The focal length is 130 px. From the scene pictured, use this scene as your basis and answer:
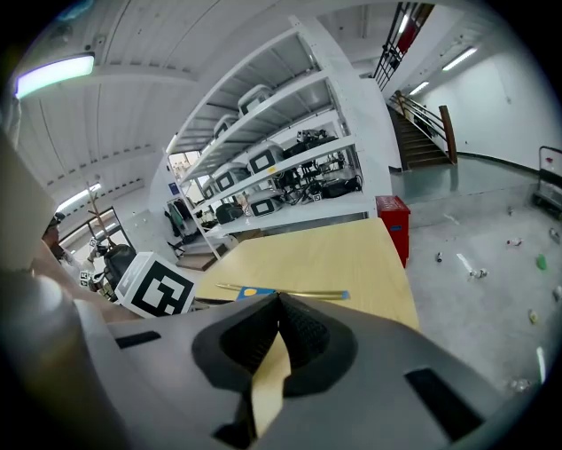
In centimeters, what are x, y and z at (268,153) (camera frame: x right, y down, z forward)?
(-10.7, -60.1, 104.1)

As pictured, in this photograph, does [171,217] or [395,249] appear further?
[171,217]

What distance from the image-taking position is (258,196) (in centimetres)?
131.7

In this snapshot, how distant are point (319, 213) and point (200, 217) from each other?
4.78 meters

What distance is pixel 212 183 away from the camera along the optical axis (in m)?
1.53

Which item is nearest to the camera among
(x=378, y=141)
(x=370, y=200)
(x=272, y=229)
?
(x=370, y=200)

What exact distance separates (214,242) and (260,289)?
3.07 meters

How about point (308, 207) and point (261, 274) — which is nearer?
point (261, 274)

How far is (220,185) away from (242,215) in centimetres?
61.6

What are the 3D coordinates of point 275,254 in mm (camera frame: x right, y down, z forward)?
(-18, 92, 412)

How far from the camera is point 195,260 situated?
8.623 feet

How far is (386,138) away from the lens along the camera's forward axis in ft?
7.09

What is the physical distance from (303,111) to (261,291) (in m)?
1.44

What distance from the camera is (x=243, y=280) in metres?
0.35

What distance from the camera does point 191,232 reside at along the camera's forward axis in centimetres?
406.7

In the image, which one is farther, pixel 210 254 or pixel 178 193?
pixel 178 193

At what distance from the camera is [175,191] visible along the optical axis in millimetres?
3911

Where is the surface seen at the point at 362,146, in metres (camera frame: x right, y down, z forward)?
(0.458, -0.439, 0.623)

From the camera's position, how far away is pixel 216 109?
1032mm

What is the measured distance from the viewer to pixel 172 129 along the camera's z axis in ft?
5.87

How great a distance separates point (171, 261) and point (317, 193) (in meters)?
4.41

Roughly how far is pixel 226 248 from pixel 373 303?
2862 millimetres

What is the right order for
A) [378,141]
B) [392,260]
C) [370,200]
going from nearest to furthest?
[392,260], [370,200], [378,141]
